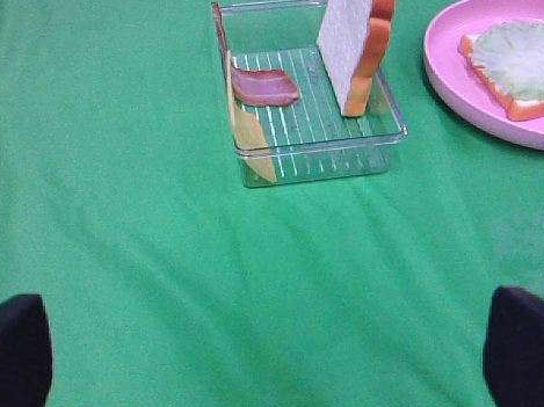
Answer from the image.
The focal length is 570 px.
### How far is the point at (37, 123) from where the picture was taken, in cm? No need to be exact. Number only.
50

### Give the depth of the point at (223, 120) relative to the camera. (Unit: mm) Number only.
511

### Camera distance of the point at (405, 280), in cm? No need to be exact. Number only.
41

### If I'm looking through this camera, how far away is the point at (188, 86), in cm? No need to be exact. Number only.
54

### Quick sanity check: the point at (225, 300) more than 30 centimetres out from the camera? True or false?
true

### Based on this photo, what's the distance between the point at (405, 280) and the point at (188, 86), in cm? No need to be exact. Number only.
27

